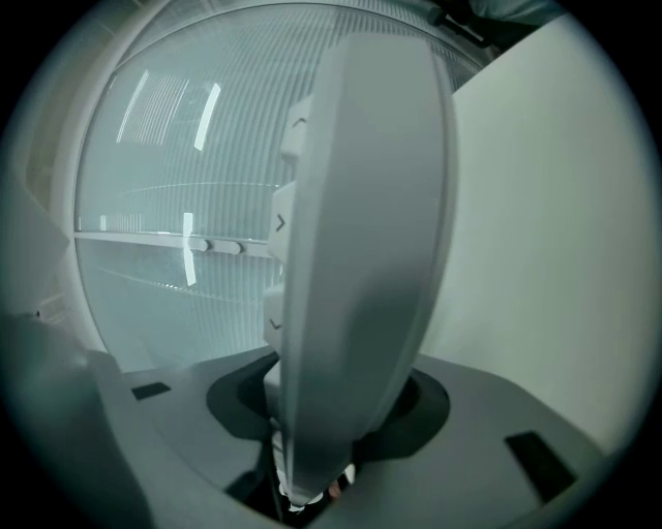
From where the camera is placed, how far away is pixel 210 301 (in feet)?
1.285

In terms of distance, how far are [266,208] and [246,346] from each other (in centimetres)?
43.1

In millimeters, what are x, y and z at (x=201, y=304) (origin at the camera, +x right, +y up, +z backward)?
(-400, -127, -391)

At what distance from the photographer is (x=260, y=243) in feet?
1.156

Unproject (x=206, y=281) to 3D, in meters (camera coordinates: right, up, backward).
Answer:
(-0.358, -0.053, -0.377)

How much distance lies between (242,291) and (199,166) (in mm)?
362

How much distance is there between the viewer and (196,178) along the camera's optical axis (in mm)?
305

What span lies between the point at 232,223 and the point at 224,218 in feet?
0.082

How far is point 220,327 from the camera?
1.357ft

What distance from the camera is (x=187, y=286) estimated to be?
1.221 ft

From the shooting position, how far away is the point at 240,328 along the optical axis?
16.53 inches

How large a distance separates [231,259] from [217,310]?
0.571ft

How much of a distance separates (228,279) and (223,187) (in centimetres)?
24.2

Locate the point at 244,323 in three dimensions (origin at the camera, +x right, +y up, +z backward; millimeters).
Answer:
(-261, -183, -417)

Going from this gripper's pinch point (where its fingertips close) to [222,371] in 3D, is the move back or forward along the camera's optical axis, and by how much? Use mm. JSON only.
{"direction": "back", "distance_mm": 55}

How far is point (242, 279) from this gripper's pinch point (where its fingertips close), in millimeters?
362

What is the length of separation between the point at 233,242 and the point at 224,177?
0.171m

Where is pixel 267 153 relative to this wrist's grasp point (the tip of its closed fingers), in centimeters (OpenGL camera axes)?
(-14.8, 32.0, -21.1)

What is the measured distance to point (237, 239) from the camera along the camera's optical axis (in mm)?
352

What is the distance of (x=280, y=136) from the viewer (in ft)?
1.016

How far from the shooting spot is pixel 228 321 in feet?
1.351

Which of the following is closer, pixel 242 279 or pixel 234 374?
pixel 234 374
